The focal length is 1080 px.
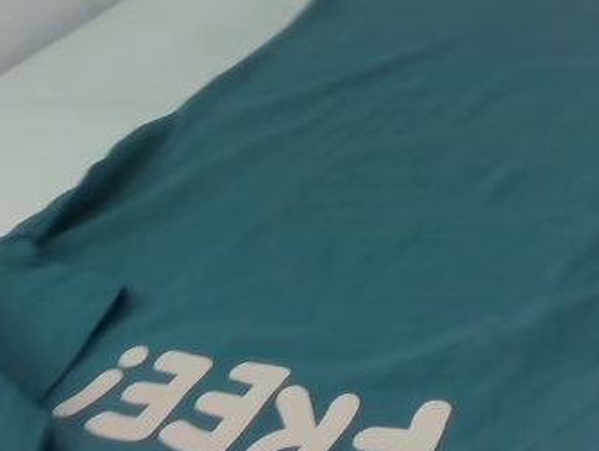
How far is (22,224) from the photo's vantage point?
642 mm

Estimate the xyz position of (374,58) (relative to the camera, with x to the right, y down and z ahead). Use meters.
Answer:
(0.051, -0.113, 0.737)

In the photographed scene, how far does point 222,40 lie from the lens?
90.6 centimetres

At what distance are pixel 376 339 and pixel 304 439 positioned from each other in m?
0.065

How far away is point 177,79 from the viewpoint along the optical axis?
85.2 centimetres

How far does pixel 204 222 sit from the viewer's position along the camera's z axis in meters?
0.590

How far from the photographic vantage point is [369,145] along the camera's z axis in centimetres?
62.0

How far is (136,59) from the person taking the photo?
944mm

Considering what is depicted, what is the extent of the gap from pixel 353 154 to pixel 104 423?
235mm

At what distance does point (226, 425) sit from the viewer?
422 millimetres

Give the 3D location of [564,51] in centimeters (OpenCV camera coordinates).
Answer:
(15.4, -10.3, 65.1)

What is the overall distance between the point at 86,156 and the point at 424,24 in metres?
0.257

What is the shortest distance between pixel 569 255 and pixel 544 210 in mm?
44

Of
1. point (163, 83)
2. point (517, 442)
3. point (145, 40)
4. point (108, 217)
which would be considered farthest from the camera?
point (145, 40)

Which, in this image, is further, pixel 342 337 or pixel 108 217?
pixel 108 217

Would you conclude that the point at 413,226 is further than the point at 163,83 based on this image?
No

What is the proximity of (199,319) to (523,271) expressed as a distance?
0.147 meters

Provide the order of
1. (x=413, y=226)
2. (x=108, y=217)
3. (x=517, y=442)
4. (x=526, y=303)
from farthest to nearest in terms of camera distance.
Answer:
(x=108, y=217), (x=413, y=226), (x=526, y=303), (x=517, y=442)

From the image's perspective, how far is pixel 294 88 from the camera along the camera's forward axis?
0.733 meters

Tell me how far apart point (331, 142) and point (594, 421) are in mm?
309

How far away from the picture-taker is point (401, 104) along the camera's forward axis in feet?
2.160

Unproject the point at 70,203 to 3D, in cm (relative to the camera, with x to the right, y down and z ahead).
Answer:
(-13.7, -1.3, 64.3)

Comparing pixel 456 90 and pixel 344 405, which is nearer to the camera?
pixel 344 405
